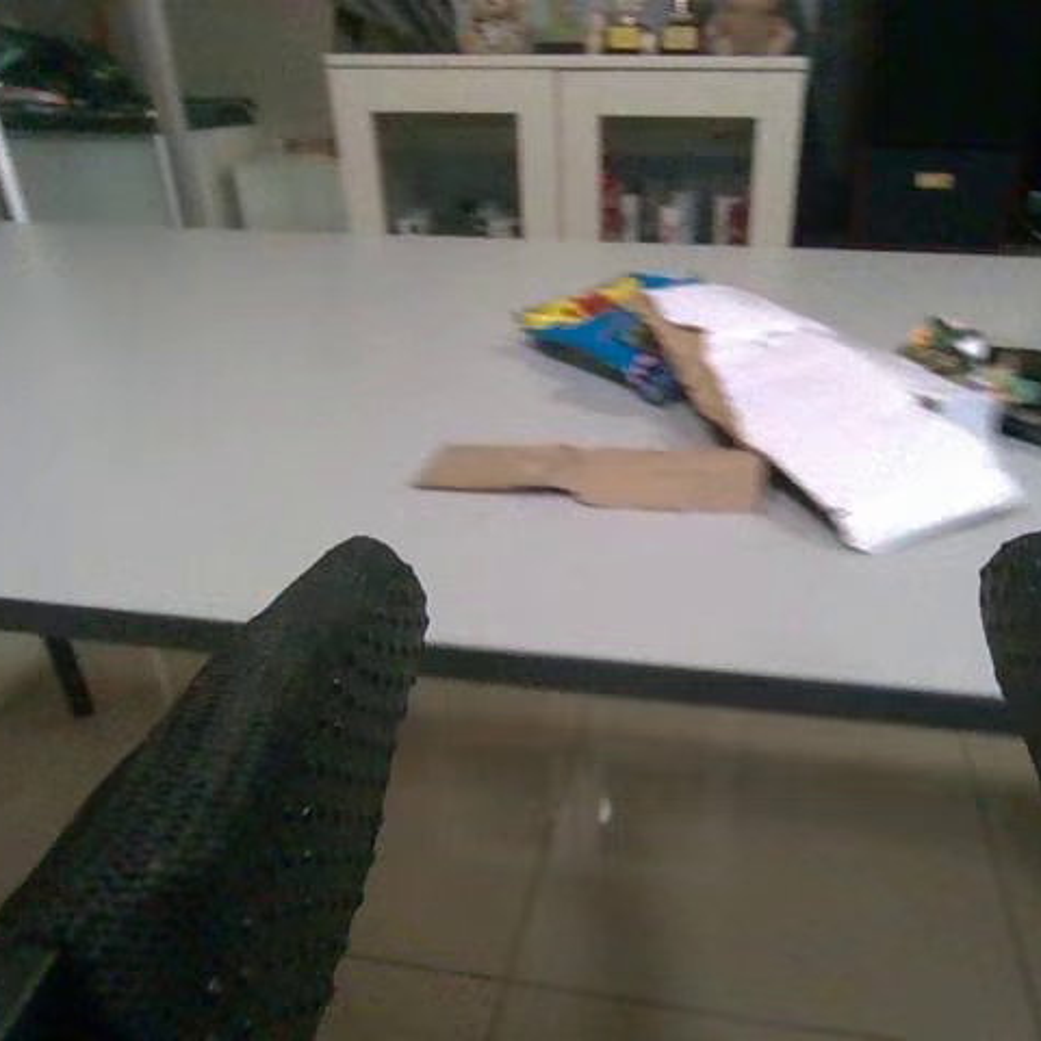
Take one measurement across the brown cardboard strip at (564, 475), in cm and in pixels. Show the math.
Physical size: about 16.0 cm
Opposite edges: (422, 472), (764, 481)
Size in the image = sqrt((764 - 422)^2 + (481 - 472)^2) = 342 px
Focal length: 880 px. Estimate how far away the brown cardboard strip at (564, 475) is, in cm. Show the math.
Distance = focal length * physical size / size in the image = 880 * 16.0 / 342 = 41.2 cm
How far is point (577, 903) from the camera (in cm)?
100.9
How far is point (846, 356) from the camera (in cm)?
47.4
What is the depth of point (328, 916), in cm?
7.4
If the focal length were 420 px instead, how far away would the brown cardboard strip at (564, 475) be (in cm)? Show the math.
Distance = focal length * physical size / size in the image = 420 * 16.0 / 342 = 19.6 cm
